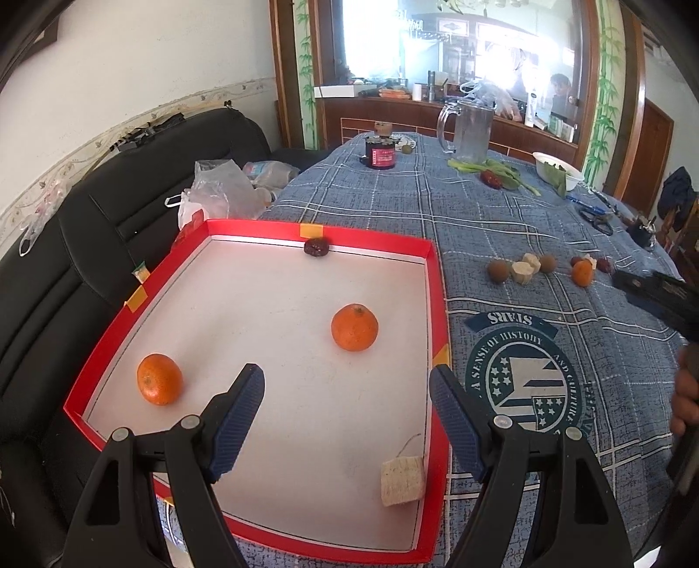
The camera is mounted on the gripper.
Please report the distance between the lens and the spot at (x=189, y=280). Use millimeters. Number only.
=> 244
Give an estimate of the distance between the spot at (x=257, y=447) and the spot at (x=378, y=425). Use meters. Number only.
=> 0.076
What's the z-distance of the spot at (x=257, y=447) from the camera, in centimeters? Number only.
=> 14.0
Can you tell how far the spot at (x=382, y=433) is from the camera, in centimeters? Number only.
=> 15.1
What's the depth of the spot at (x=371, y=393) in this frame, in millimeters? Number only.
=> 170
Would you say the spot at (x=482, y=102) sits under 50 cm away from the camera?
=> No.
